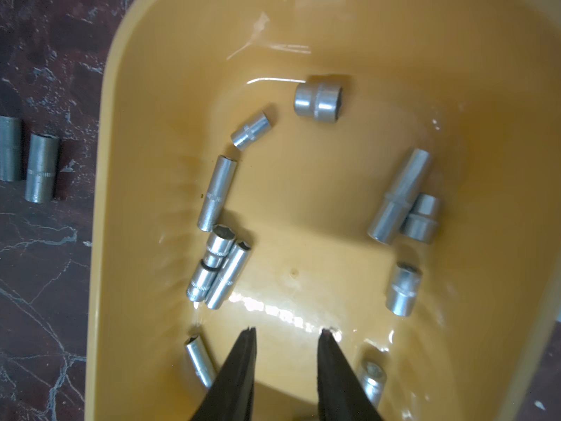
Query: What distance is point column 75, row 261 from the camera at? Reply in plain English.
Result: Point column 75, row 261 is at a depth of 197 millimeters.
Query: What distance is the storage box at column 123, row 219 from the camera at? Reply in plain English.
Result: The storage box at column 123, row 219 is at a depth of 114 millimeters.
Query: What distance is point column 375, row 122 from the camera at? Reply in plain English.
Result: Point column 375, row 122 is at a depth of 128 millimeters.
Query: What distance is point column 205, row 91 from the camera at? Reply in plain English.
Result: Point column 205, row 91 is at a depth of 136 millimeters.
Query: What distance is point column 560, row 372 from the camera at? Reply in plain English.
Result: Point column 560, row 372 is at a depth of 129 millimeters.
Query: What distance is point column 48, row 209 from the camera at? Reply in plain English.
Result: Point column 48, row 209 is at a depth of 196 millimeters.
